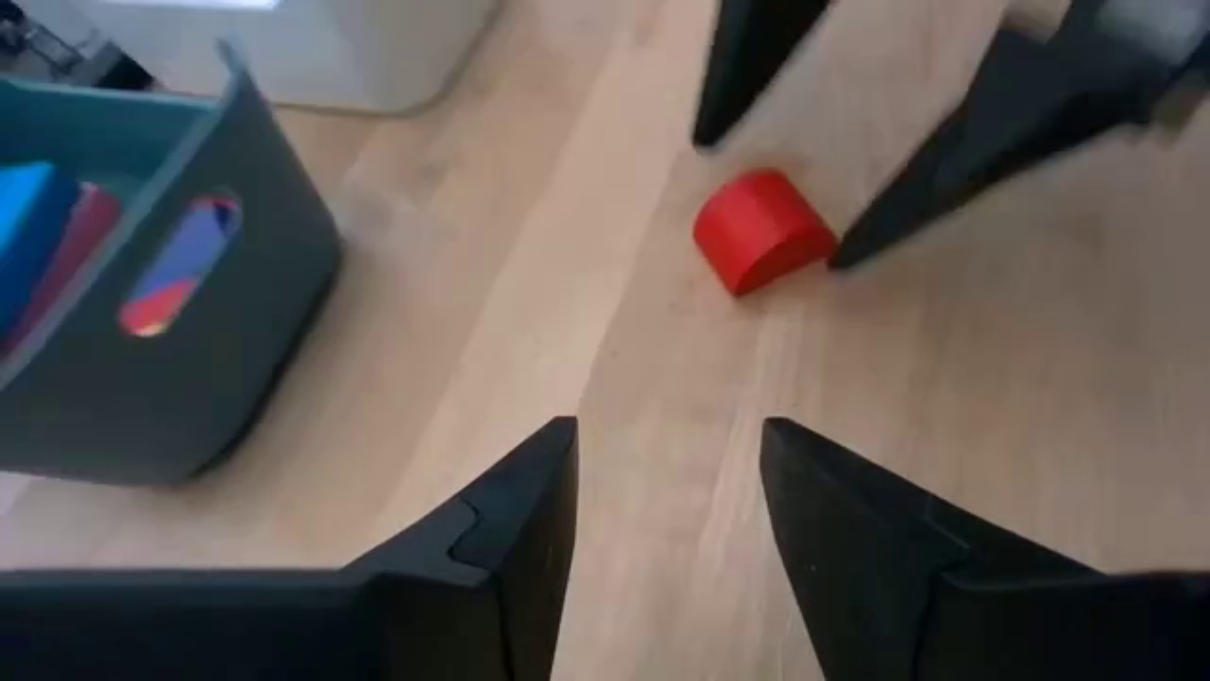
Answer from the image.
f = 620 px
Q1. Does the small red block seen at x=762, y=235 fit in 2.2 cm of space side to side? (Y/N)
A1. N

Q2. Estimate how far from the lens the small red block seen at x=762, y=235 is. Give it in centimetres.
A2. roughly 18.7 cm

